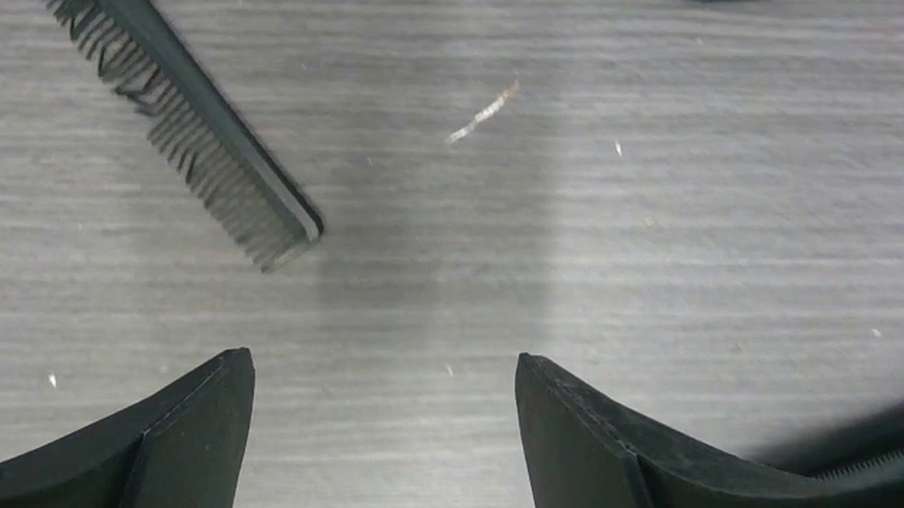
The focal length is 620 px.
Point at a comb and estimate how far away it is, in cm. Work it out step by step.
Location: (174, 93)
Opposite edges: (143, 110), (199, 66)
Span in pixels = √((199 - 143)² + (110 - 66)²) = 71 px
Real span ≈ 2.1 cm
Depth = focal length × real span / span in pixels = 620 × 2.1 / 71 = 18.3 cm
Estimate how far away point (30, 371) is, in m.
0.20
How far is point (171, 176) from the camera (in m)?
0.18
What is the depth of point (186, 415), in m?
0.10
